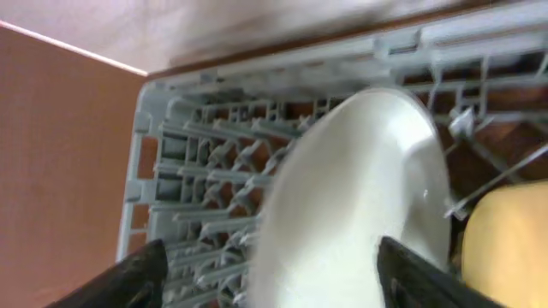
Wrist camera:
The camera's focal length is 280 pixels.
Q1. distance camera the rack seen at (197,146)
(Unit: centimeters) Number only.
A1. 42.2

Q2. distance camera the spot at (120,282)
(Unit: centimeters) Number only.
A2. 6.7

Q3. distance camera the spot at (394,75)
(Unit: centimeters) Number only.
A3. 23.5

